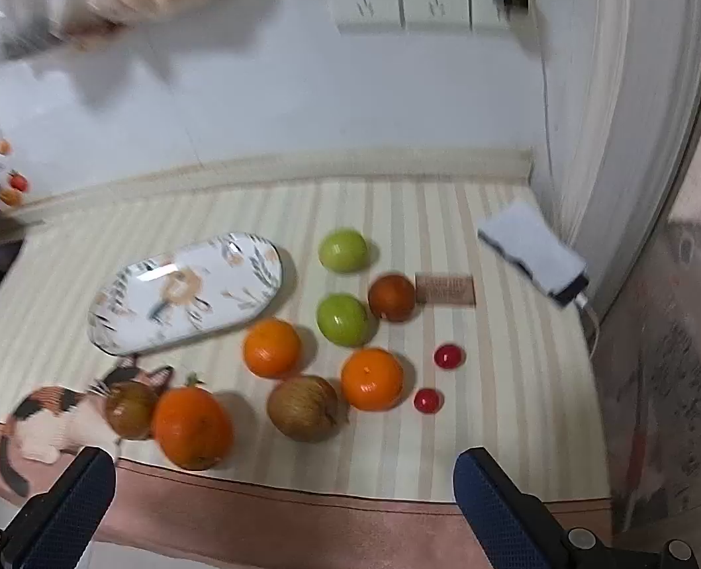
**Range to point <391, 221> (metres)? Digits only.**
0.584

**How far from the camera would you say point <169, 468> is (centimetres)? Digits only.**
36.8

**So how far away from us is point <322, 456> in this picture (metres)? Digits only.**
0.373

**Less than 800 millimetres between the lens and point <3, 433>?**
yes

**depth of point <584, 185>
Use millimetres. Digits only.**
488

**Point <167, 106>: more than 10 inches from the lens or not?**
yes

